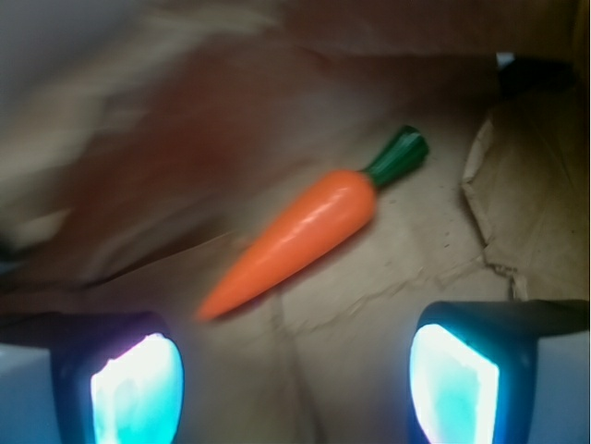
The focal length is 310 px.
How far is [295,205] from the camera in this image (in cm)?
13.9

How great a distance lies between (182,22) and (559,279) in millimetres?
179

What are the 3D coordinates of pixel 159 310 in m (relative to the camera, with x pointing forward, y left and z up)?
(0.157, 0.064, -0.044)

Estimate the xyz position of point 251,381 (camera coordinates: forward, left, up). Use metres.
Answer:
(0.143, 0.014, -0.074)

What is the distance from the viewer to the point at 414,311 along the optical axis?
138 millimetres

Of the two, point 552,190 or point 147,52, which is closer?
point 147,52

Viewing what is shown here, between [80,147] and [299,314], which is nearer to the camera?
[80,147]

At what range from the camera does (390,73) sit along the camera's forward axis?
140mm

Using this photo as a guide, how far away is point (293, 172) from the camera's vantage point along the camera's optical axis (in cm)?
15.8

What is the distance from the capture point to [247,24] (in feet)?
0.28

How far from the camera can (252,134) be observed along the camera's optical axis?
14.5 cm

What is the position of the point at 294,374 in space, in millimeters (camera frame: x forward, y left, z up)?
(140, -6, -69)

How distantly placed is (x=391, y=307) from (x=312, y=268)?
0.133 feet

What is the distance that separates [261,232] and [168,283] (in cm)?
5.6

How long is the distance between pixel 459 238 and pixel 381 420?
0.09 m

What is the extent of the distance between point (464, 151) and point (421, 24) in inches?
2.82

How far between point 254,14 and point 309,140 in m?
0.07

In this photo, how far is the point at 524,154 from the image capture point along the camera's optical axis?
13.6 centimetres

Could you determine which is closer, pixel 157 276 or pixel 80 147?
pixel 80 147

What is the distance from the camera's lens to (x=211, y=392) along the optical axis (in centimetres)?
14.5

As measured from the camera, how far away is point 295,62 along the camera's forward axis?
124 millimetres
